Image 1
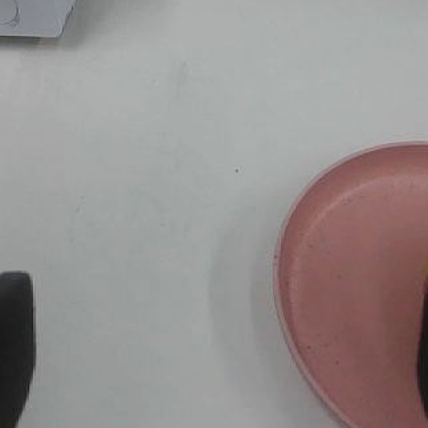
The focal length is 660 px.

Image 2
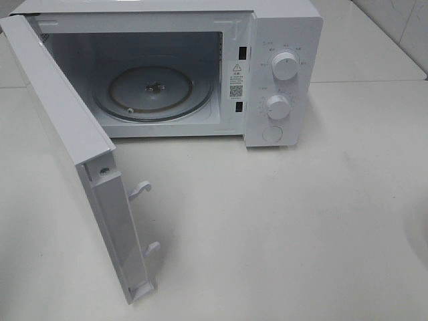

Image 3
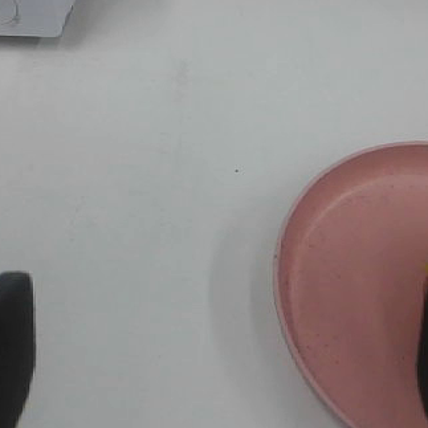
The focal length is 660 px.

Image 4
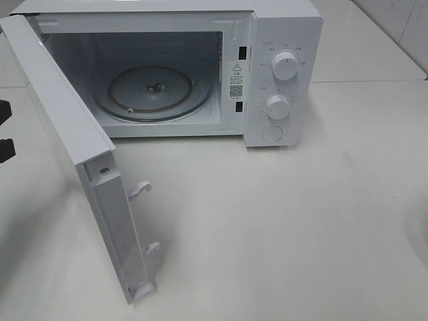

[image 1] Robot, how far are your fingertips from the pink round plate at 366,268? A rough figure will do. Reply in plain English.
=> roughly 0.29 m
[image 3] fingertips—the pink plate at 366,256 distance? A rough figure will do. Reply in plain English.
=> About 0.30 m.
